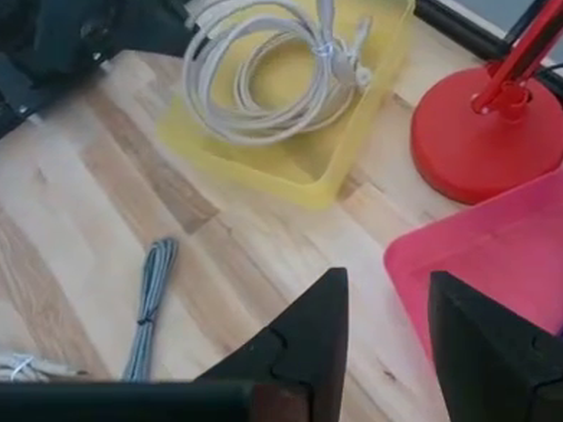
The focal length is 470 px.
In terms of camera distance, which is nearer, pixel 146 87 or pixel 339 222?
pixel 339 222

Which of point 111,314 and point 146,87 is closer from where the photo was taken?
point 111,314

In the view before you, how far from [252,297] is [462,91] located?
287mm

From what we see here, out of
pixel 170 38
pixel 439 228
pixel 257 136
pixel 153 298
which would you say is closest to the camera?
pixel 439 228

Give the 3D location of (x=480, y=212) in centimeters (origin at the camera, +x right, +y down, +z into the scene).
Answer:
(16.2, 0.1, 36.3)

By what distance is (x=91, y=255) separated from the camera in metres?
0.520

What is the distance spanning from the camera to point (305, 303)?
8.5cm

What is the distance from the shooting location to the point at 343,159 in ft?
1.465

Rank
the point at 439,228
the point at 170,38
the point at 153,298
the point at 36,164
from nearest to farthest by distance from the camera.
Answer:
the point at 439,228
the point at 170,38
the point at 153,298
the point at 36,164

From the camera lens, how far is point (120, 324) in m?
0.475

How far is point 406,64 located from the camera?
1.677ft

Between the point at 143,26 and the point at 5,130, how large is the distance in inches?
12.58

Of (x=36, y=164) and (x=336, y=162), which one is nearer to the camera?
(x=336, y=162)

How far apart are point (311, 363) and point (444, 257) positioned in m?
0.371

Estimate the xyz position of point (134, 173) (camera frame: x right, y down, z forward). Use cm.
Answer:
(-16.2, -4.2, 55.3)

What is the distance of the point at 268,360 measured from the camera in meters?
0.065

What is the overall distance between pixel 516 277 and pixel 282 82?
0.331m

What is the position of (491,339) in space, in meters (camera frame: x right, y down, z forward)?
(0.032, 0.019, 0.067)

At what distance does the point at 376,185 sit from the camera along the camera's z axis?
45.9cm

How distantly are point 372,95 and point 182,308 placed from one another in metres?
0.279

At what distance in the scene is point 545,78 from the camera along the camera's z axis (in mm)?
436

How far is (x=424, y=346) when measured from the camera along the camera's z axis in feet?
1.250

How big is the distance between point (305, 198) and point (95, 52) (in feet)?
1.194
